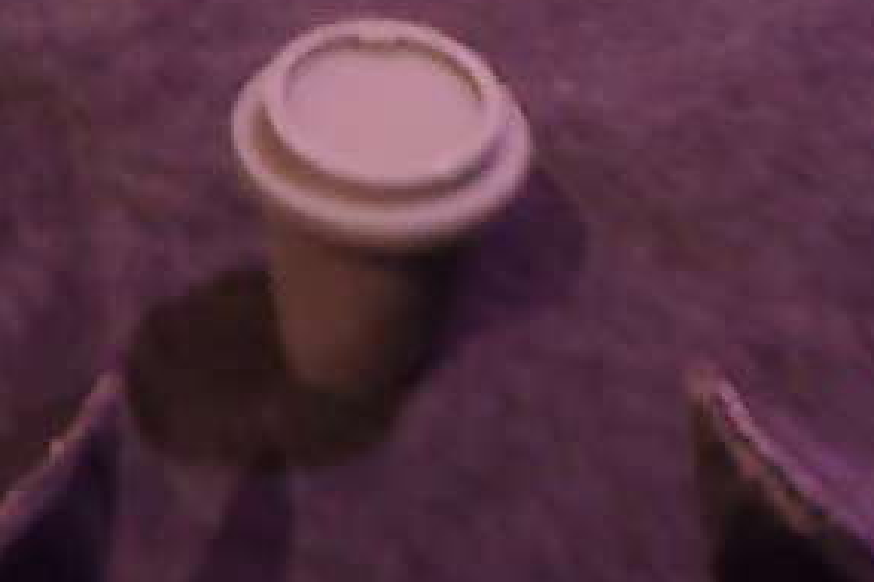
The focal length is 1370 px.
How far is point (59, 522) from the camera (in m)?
0.108
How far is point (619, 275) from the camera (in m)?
0.197
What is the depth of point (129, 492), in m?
0.162
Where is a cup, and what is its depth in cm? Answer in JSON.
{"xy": [379, 138], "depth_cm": 16.1}
